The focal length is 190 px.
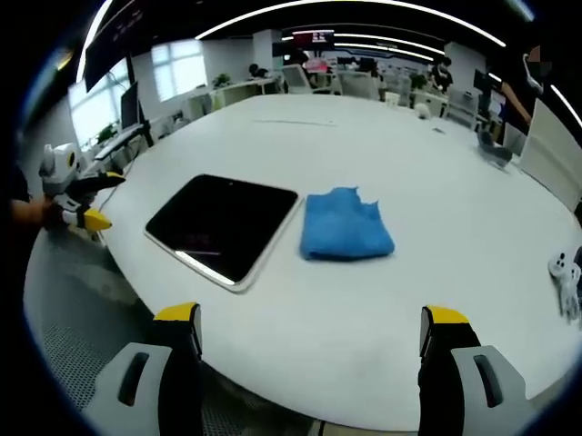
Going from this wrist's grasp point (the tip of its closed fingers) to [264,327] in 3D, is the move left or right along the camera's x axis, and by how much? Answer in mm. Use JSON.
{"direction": "left", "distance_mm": 46}

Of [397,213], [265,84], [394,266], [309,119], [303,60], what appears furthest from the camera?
[265,84]

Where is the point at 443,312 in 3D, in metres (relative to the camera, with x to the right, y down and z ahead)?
(0.082, 0.053, 0.081)

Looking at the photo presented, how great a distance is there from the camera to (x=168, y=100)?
10.502 ft

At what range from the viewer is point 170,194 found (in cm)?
31.0

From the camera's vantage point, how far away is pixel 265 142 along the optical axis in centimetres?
43.4

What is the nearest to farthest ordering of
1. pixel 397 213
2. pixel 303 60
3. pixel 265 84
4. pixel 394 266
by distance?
pixel 394 266 → pixel 397 213 → pixel 303 60 → pixel 265 84

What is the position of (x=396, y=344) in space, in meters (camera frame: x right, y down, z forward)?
(0.085, 0.111, 0.133)

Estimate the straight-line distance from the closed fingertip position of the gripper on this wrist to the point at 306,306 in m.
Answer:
0.05

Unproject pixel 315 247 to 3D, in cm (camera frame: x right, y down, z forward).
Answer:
(1.3, 2.6, 19.4)

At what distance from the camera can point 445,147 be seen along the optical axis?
0.43 metres

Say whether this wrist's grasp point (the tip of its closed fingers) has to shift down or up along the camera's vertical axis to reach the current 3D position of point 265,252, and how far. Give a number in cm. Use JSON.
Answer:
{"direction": "up", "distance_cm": 2.2}

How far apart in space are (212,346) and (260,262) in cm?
10.4

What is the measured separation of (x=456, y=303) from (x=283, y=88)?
4.76m

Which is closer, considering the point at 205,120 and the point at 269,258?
the point at 269,258

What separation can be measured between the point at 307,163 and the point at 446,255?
0.916 feet

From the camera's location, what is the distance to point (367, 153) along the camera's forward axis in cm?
37.5

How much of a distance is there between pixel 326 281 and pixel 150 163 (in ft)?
2.06

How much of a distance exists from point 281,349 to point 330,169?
11.26 inches

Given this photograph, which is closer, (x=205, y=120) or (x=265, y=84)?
(x=205, y=120)

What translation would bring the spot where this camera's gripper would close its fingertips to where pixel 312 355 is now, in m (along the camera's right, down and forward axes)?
(-0.003, 0.059, 0.007)

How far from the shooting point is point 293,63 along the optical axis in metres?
1.74

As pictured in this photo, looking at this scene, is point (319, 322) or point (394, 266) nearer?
point (319, 322)

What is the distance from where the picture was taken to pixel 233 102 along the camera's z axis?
10.891ft

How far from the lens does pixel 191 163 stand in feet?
1.30

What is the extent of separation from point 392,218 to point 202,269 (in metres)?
0.25

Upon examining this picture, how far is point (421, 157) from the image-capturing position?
1.219 feet
